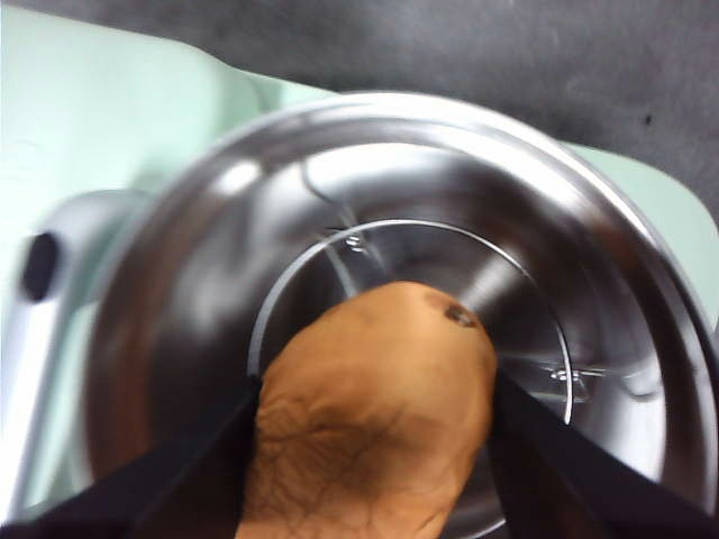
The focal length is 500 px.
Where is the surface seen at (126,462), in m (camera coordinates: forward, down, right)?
(0.135, 0.052, -0.064)

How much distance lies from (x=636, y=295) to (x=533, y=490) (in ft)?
0.197

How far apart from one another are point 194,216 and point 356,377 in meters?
0.071

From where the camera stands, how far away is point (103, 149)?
193 mm

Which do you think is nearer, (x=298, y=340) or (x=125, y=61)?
(x=298, y=340)

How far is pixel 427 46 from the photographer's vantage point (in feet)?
0.832

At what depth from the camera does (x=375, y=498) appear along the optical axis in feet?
0.314

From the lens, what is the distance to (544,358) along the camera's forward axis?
139 mm

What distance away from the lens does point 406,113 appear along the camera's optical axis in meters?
0.119

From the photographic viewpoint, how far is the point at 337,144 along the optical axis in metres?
0.126

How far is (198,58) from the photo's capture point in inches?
7.34

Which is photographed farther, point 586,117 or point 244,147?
point 586,117

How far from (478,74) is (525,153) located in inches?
5.72

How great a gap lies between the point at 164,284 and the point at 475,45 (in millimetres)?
188

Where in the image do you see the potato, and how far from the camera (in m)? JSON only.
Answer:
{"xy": [372, 448], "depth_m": 0.094}

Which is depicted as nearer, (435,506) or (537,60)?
(435,506)

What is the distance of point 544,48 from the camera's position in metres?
0.238

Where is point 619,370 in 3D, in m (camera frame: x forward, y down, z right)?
(0.133, 0.027, 0.065)
